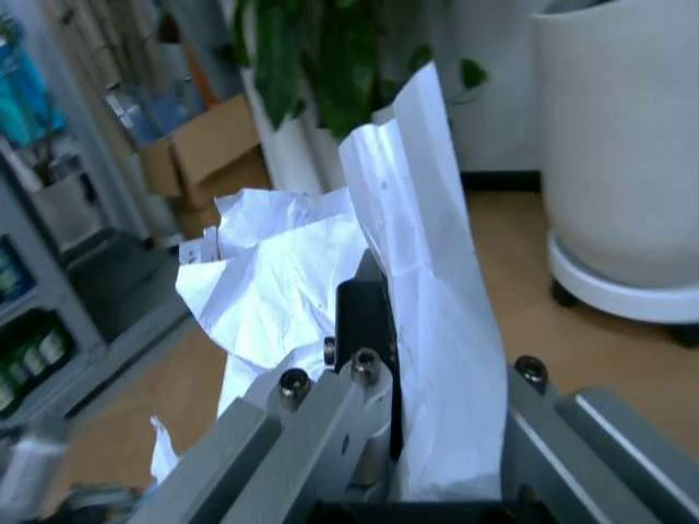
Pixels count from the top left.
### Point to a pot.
623,153

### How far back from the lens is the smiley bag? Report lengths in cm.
I can't answer that: there isn't a smiley bag in the photo.

